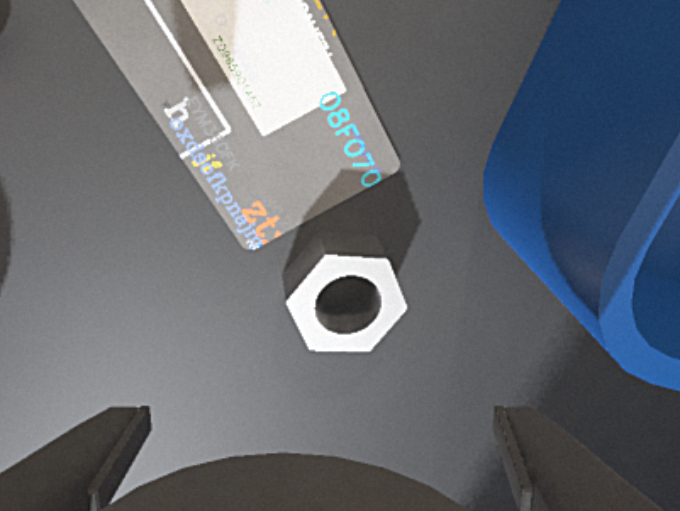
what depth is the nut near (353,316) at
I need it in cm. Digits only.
20.3
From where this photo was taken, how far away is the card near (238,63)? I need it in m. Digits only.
0.170
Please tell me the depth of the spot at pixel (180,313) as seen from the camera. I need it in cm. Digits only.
20.2
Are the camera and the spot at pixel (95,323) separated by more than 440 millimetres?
no
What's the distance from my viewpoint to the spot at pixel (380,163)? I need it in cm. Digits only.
18.9
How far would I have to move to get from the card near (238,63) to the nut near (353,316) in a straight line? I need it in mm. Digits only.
84
